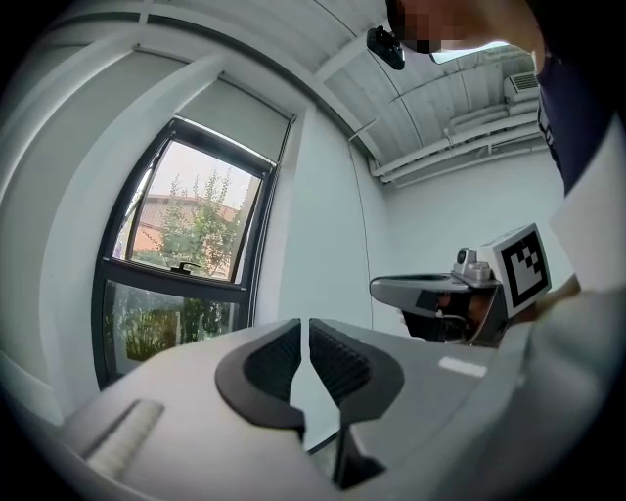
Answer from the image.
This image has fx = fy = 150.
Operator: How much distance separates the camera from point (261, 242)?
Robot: 31.2 in
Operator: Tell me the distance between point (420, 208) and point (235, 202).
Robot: 79.9 in
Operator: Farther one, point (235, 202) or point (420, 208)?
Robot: point (420, 208)
